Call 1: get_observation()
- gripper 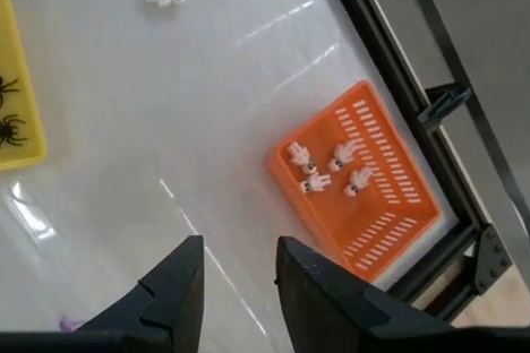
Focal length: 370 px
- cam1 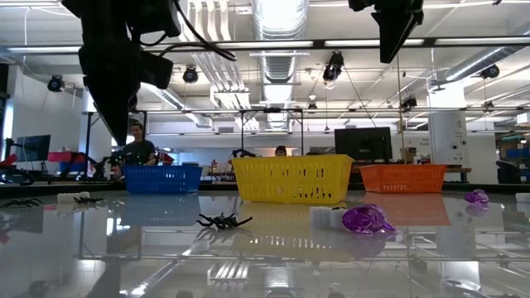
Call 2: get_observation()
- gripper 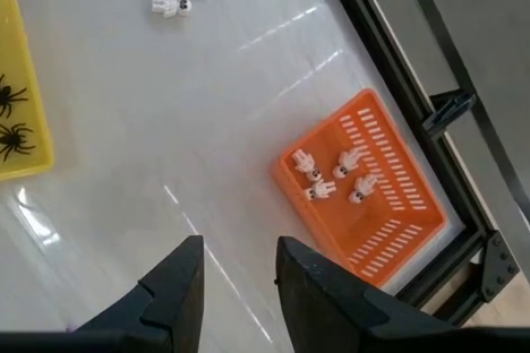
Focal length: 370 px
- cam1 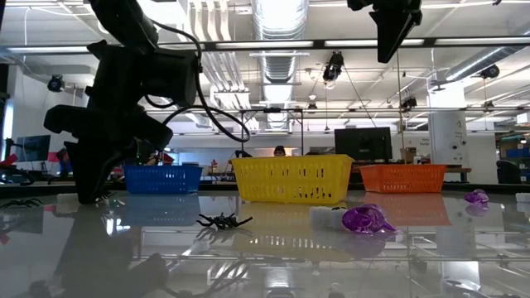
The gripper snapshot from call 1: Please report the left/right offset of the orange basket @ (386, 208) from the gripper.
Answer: Right 0.172 m
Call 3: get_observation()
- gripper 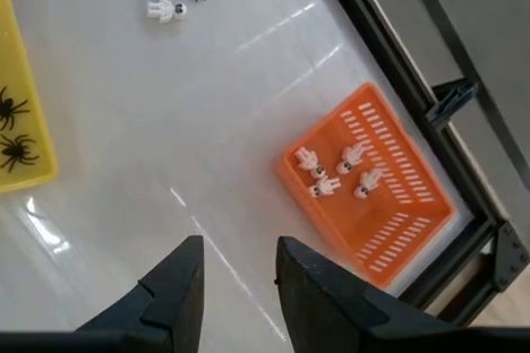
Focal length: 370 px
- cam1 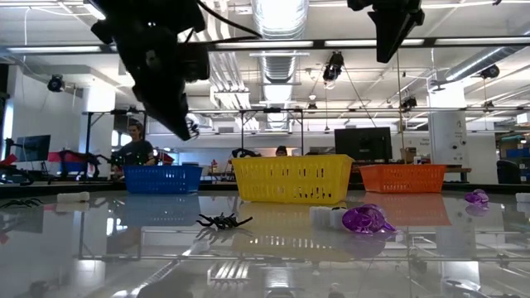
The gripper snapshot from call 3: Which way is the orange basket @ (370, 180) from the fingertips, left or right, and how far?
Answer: Right 0.146 m
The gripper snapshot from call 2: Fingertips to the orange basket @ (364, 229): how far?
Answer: 0.310 m
